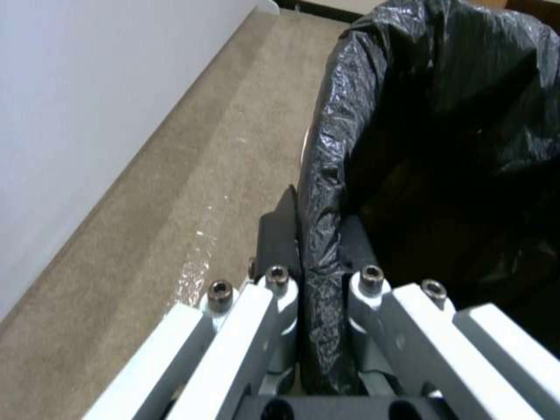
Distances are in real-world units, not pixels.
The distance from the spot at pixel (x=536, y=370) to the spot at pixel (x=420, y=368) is twenty-three millimetres.
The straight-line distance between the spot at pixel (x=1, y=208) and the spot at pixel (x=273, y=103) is seven hundred thirty millimetres.
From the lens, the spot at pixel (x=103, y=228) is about five hundred seventy-two millimetres away.
